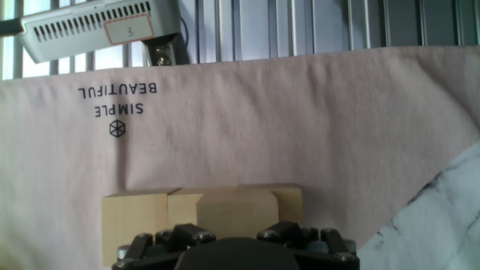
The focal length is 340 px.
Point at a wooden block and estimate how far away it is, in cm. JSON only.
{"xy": [136, 208], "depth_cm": 30.0}
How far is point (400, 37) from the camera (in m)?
0.370
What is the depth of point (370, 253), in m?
0.352
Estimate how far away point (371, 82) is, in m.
0.363
